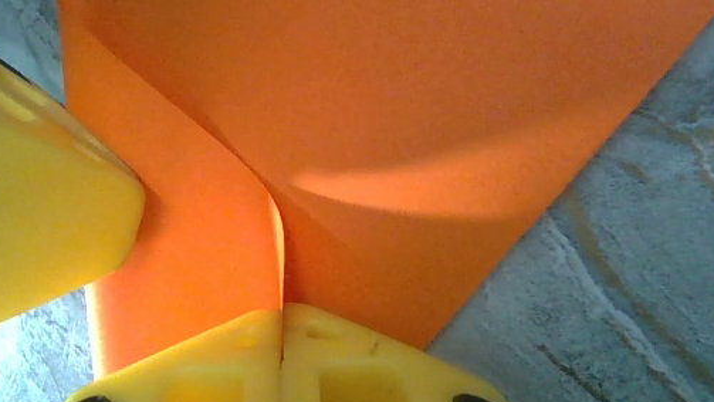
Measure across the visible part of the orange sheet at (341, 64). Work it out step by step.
Real span ≈ 10.6 cm
Edge pixels: (67, 64), (669, 64)
Span in pixels = 669 - 67 = 602 px
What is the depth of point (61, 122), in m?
0.095
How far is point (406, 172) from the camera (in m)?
0.084
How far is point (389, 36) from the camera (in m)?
0.085
